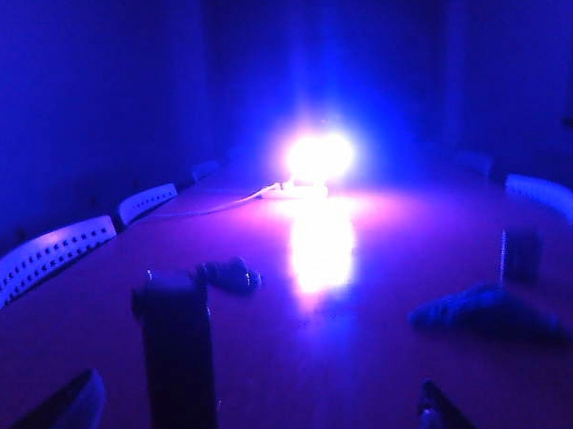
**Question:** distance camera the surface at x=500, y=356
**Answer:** around 635 millimeters

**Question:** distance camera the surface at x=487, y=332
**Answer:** around 699 millimeters

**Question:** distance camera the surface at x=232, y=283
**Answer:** around 423 millimeters

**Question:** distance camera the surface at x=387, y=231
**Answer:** around 1291 millimeters

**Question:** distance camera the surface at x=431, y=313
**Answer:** around 747 millimeters

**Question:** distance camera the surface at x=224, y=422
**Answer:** around 526 millimeters

